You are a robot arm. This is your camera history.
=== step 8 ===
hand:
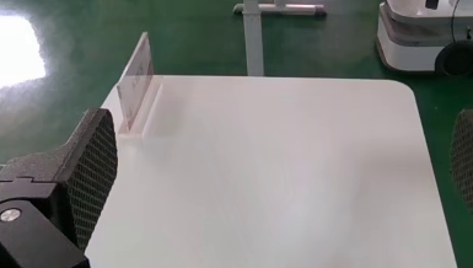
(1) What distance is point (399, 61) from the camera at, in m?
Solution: about 1.75m
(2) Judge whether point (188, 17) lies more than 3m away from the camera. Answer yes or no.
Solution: no
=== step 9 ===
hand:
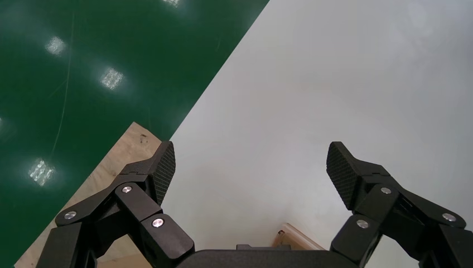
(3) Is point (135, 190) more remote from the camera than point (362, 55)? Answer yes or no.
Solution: no
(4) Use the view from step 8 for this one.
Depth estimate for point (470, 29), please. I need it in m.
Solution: about 1.62m
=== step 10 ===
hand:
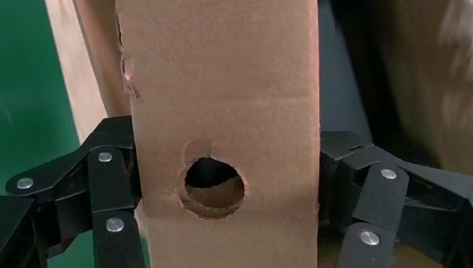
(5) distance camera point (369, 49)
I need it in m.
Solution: about 0.56m
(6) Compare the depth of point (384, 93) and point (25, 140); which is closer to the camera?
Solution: point (384, 93)
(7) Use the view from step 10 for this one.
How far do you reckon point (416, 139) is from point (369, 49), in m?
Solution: about 0.13m
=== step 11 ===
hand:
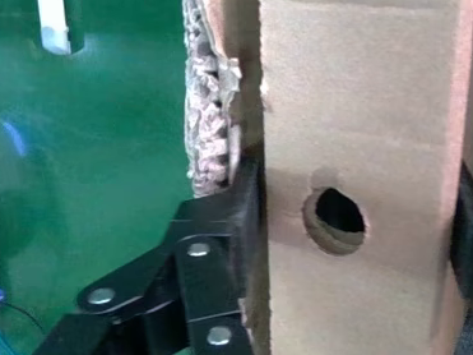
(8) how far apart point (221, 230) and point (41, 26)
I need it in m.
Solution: about 1.23m
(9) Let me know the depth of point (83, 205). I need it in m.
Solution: about 1.40m
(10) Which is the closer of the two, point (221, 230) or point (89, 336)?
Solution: point (89, 336)
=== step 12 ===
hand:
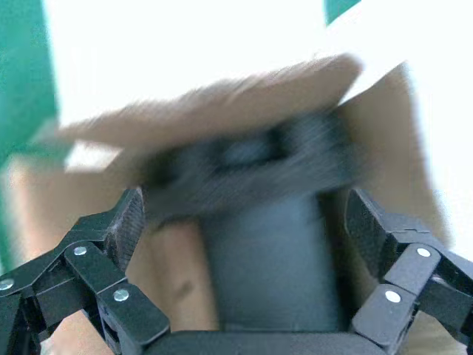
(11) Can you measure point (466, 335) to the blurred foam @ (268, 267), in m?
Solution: about 0.35m
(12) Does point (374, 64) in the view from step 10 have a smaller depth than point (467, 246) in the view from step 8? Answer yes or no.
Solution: yes
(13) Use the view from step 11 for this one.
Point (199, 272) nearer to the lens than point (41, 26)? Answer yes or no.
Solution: yes
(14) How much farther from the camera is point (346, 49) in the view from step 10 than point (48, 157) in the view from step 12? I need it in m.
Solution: 0.16m
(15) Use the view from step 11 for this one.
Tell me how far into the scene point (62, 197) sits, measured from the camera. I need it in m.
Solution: about 1.42m
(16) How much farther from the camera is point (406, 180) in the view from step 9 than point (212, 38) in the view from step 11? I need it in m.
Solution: 0.22m
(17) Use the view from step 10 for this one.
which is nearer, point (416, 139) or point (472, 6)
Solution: point (472, 6)
